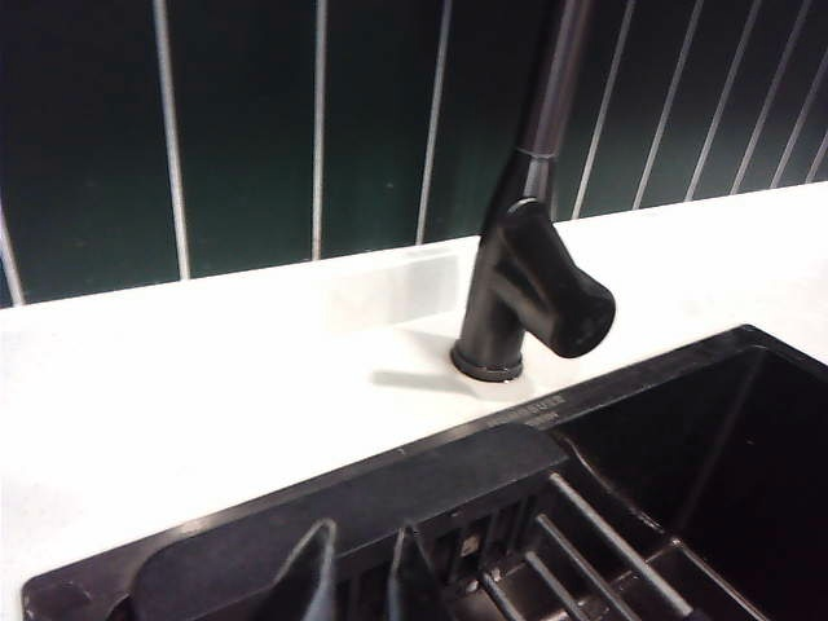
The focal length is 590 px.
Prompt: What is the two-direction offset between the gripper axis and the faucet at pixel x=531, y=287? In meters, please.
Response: Shift 0.062 meters to the right and 0.058 meters down.

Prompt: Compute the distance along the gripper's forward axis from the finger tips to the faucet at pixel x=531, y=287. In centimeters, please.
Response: Looks like 20.9 centimeters.

